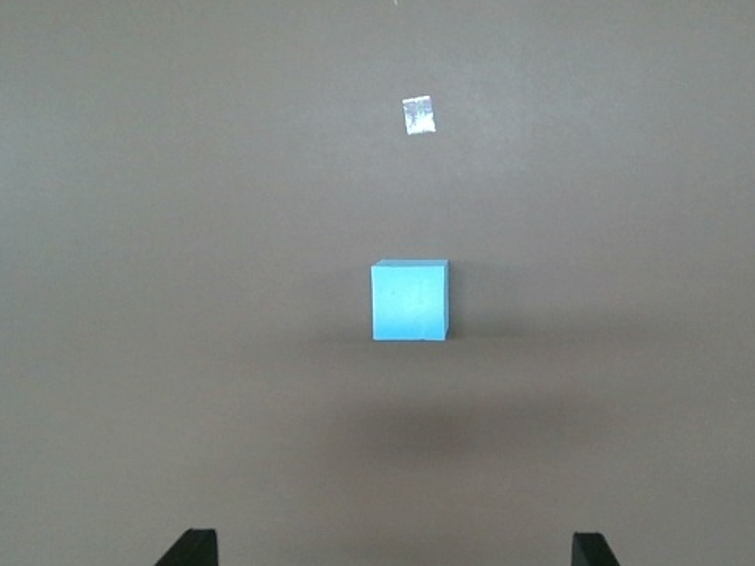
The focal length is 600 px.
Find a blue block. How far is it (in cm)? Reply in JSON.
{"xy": [407, 286], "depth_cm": 47.9}
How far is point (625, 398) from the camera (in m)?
0.554
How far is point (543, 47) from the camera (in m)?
0.495
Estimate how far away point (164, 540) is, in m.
0.617
